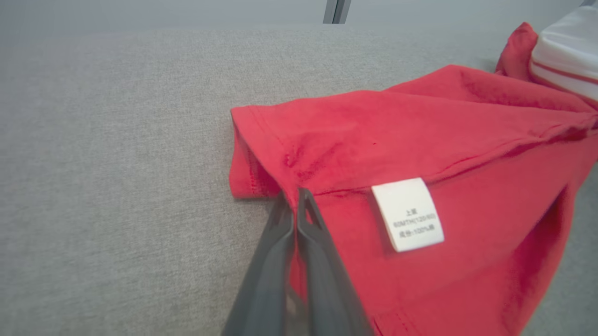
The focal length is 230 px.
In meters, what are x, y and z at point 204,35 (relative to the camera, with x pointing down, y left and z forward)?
(-0.156, 0.104, 0.246)

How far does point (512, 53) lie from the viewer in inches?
9.49

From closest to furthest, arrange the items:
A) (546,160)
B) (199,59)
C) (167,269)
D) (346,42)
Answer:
(167,269)
(546,160)
(199,59)
(346,42)

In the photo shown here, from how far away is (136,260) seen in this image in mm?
110

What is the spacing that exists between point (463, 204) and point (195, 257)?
14.7 centimetres

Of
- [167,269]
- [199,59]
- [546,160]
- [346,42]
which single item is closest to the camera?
[167,269]

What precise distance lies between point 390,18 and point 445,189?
2.316 ft

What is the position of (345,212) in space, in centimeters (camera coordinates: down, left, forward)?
(1.7, -2.3, 11.4)

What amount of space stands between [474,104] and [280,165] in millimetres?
150

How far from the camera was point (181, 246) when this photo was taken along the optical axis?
0.117m

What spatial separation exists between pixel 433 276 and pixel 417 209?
34 millimetres

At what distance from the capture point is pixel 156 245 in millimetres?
115

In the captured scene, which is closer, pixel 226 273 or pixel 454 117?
pixel 226 273

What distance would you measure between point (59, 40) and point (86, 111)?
0.142 m

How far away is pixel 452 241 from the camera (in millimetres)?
117

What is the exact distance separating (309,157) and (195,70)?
151 millimetres

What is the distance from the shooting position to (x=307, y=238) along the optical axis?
7.3 cm

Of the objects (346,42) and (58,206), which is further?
(346,42)

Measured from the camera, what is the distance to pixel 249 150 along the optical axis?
13.7cm

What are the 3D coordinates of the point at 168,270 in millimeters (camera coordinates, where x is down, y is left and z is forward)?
(46, 64, 110)

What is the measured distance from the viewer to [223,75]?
19.9cm

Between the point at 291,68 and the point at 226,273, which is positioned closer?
the point at 226,273

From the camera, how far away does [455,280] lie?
0.366 feet
